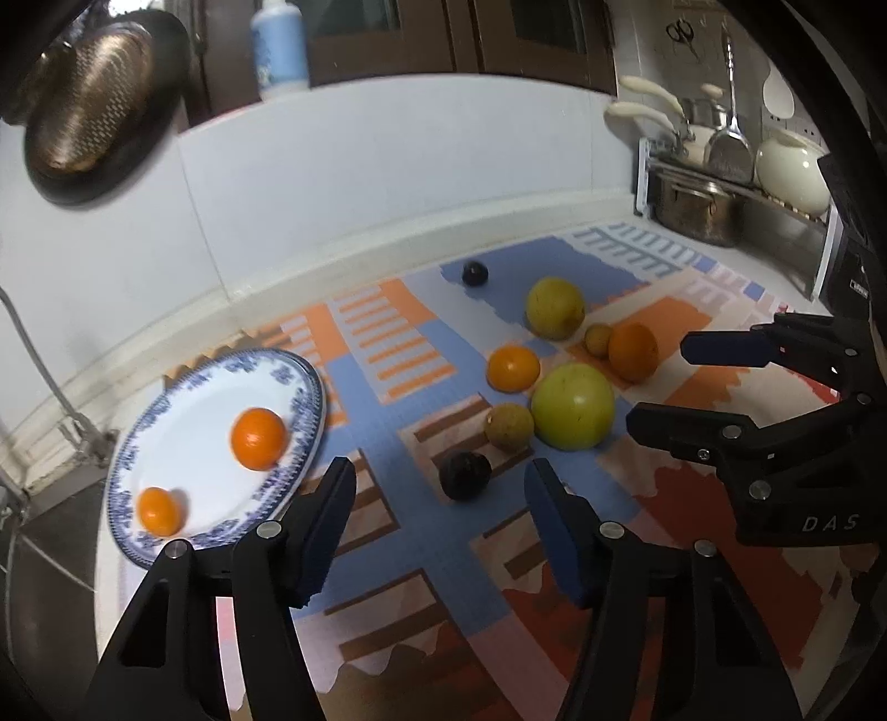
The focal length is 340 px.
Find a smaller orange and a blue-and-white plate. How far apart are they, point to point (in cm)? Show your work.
Smaller orange: pixel (513, 366), depth ≈ 21.5 cm
Blue-and-white plate: pixel (177, 449), depth ≈ 21.6 cm
Gap across the image ≈ 27.3 cm
Depth gap = 21.6 − 21.5 = 0.1 cm
Total distance = √(gap across the image² + depth gap²) = √(27.3² + 0.1²) = 27.3 cm
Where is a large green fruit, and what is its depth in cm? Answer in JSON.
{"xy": [571, 406], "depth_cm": 16.7}
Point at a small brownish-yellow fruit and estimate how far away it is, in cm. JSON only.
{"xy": [599, 331], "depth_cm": 23.5}
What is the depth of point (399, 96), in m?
0.29
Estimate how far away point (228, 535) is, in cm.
15.1
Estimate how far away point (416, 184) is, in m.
0.37
